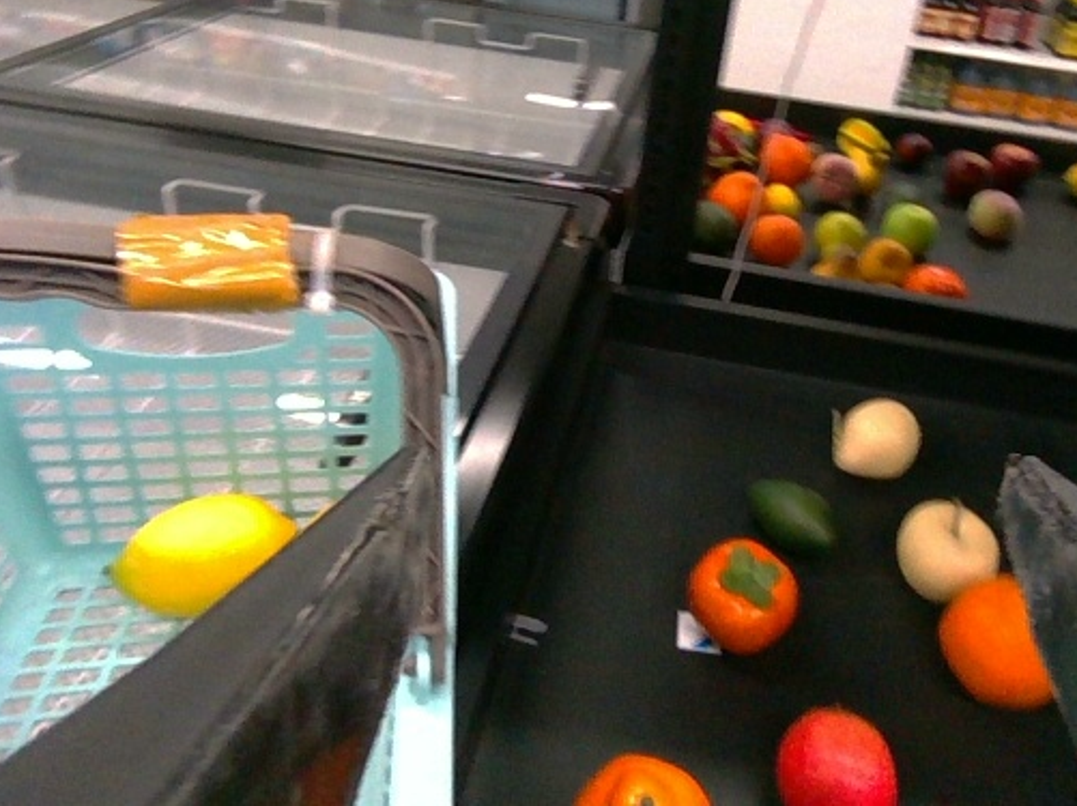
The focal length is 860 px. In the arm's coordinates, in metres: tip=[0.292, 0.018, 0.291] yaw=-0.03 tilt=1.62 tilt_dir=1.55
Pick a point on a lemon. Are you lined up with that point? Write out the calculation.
Lemon: pixel (190, 557)
Where the gripper would land, going straight down: below the picture
Offset right in the picture ≈ -0.203 m
Offset up in the picture ≈ 0.252 m
Picture right, in the arm's axes = (cos(yaw), sin(yaw)) = (cos(-0.03), sin(-0.03)) = (1.000, -0.030)
Picture up, in the arm's axes = (-sin(yaw), cos(yaw)) = (0.030, 1.000)
Move = offset right × picture right + offset up × picture up = -0.203 × (1.000, -0.030) + 0.252 × (0.030, 1.000) = (-0.195, 0.258) m
Goal = tip + move = (0.292, 0.018) + (-0.195, 0.258) = (0.097, 0.276) m
Length of the move = √((-0.195)² + 0.258²) = 0.323 m
Lined up (within 0.02 m)? 0.323 ≥ 0.02, so no
